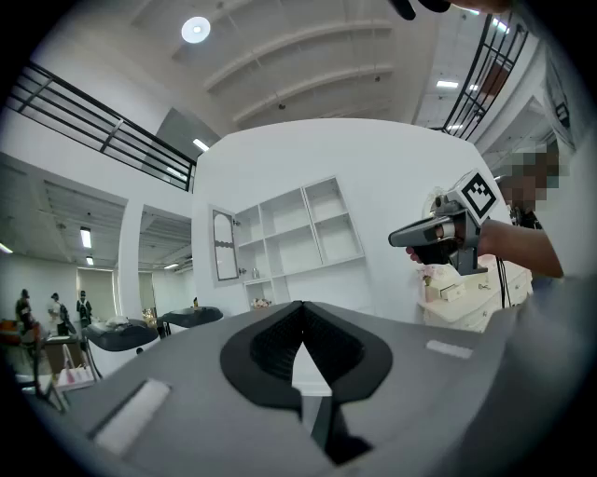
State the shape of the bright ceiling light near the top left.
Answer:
Round
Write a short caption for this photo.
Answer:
Gripper's fisheye view of a white room
Which is the more distant of the spot at pixel column 204, row 169 and the shelves at column 299, row 229? Answer in a sentence.
Answer:
Of the spot at pixel column 204, row 169 and the shelves at column 299, row 229, the more remote from the camera is the spot at pixel column 204, row 169.
I want to know how far the narrow framed glazed panel at column 224, row 245 is from the camera. Round it. Answer in a sentence.
Answer:
From the viewpoint of this photo, the narrow framed glazed panel at column 224, row 245 is 1.0 m away.
Estimate the camera's range to the spot at pixel column 265, row 108. Round it. Answer in a sentence.
Answer:
The spot at pixel column 265, row 108 lies at roughly 3.2 m from the camera.
depth of the spot at pixel column 287, row 113
Round it. Answer in a sentence.
Answer:
Looking through the camera, the spot at pixel column 287, row 113 is about 3.2 m away.
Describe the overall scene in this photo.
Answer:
A wide fisheye view shows a bright, white room with a high ceiling, black upper-level railings and a white shelving unit with an open door. A dark gripper fills the bottom of the frame, and at the right a person's arm extends toward another handheld gripper device with a black-and-white marker. Dressed figures that look like mannequins stand in the background at the left.
